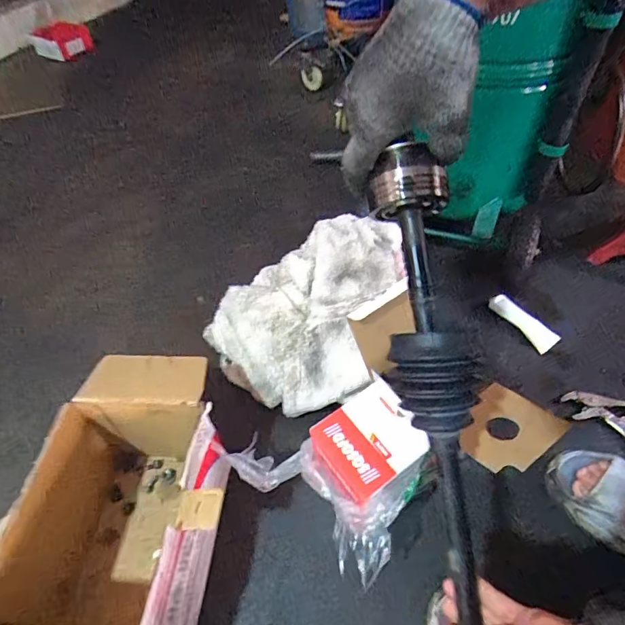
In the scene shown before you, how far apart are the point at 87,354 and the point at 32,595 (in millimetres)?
581

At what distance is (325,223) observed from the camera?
87.4 cm

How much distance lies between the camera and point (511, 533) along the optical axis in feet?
2.229

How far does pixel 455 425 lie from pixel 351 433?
20.6 cm

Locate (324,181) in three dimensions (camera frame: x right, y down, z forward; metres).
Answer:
(0.035, -0.382, 1.296)

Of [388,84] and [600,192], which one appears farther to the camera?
[600,192]

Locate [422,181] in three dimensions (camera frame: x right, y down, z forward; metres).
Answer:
(0.092, -0.110, 0.373)

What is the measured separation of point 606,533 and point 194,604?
594mm

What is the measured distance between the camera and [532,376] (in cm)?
84.0

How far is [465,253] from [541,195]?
0.626ft

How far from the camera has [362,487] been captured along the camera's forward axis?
1.724 ft

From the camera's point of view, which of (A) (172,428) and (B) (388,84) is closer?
(B) (388,84)

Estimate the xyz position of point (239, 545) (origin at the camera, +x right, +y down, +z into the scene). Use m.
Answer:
(-0.112, 0.358, 0.681)

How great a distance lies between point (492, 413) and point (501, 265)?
0.574m

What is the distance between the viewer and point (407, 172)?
37.2cm

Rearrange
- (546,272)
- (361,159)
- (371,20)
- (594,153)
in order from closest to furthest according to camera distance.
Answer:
(361,159), (594,153), (546,272), (371,20)

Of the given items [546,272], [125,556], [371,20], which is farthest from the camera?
[371,20]

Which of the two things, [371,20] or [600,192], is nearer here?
[600,192]

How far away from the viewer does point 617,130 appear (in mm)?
857

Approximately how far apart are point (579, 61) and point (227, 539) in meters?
0.953

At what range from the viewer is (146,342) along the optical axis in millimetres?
1088

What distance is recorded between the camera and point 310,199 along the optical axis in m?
1.318

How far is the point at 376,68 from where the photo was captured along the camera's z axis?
349 mm
